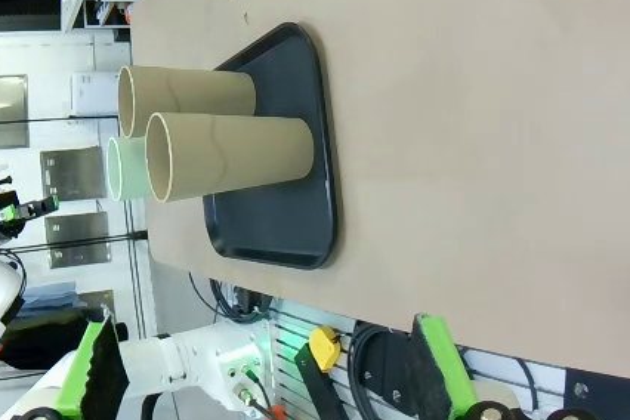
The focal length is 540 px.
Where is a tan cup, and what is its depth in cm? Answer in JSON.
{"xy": [151, 90], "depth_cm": 58.3}
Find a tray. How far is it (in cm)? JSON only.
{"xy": [278, 224], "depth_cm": 62.3}
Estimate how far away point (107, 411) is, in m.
0.117
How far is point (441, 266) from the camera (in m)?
0.399
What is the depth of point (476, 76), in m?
0.353
